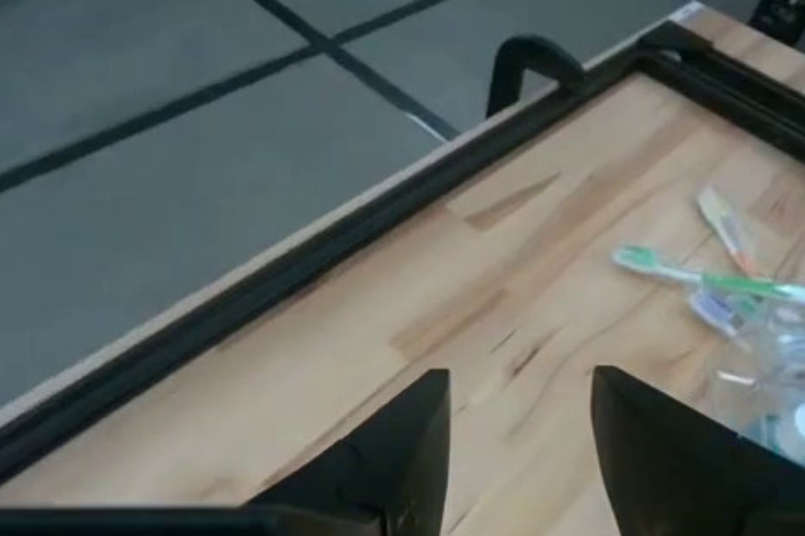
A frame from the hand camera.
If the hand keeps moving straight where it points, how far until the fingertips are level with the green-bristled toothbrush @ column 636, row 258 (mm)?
About 323 mm.
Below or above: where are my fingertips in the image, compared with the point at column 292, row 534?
In the image, the fingertips are above the point at column 292, row 534.
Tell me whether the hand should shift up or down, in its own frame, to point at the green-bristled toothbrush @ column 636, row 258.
You'd move down.
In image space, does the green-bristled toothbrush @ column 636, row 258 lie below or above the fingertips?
The green-bristled toothbrush @ column 636, row 258 appears above the fingertips in the picture.
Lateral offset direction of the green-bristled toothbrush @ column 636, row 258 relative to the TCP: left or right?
Right, no doubt.
